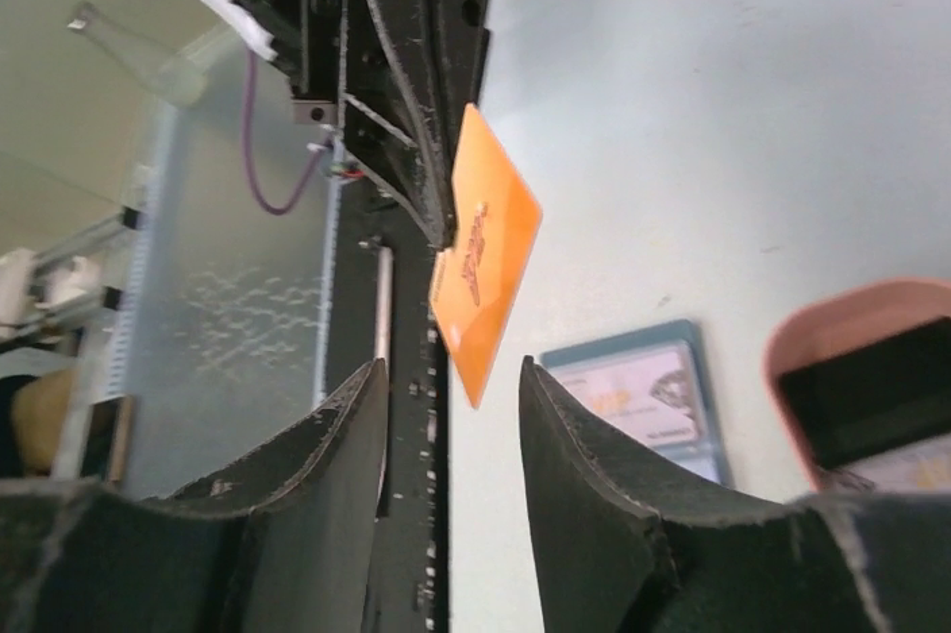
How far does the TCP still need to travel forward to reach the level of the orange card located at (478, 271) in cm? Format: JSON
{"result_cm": 3.9}
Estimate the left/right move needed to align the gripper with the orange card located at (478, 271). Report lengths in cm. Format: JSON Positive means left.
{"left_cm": -0.8}
